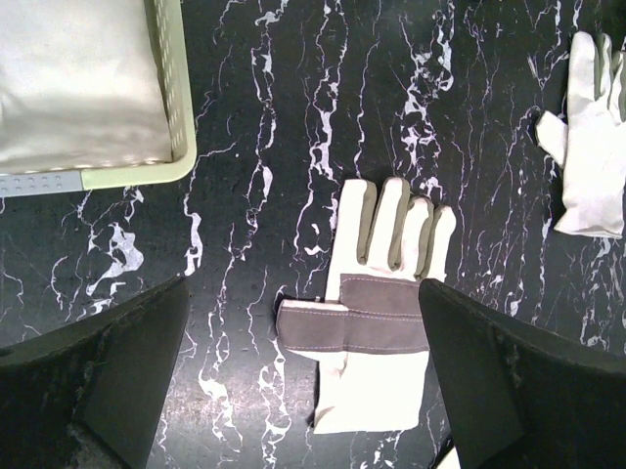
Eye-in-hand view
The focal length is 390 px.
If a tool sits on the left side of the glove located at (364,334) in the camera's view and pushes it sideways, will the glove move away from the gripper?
yes
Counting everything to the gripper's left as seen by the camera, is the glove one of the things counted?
no
